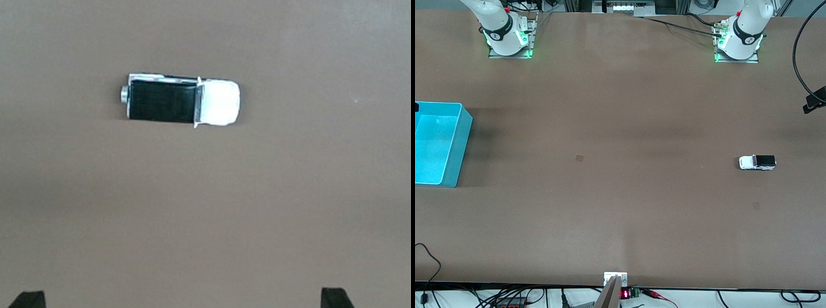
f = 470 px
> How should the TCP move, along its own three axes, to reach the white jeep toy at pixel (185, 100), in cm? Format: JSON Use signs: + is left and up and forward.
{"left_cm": 2.3, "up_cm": 5.7, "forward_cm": 34.3}
